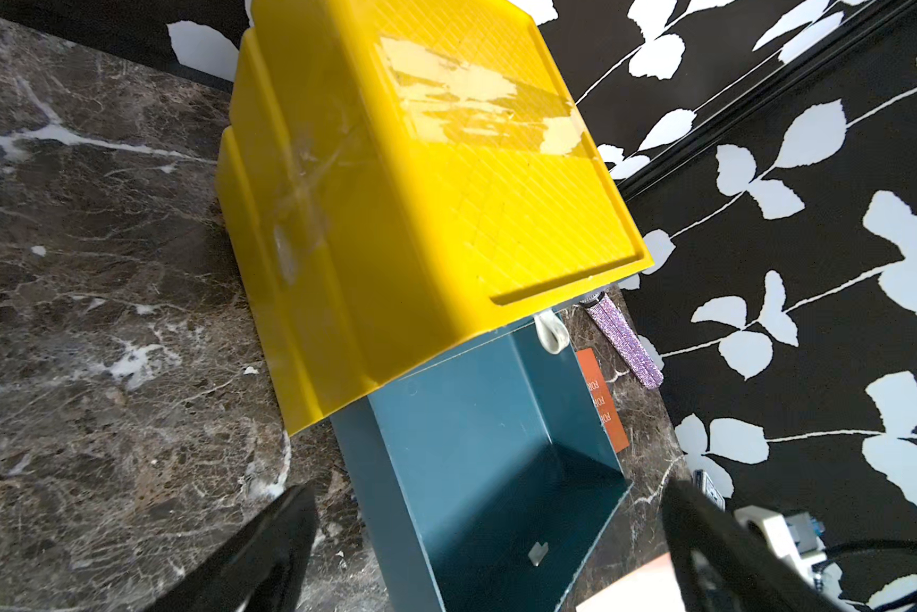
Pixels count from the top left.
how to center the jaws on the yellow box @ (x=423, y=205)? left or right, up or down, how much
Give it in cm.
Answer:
Left: 2.1 cm, up: 5.8 cm
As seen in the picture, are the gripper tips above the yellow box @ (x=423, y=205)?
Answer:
No
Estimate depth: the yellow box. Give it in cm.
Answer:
12.5 cm
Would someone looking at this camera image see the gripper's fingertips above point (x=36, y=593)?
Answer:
Yes
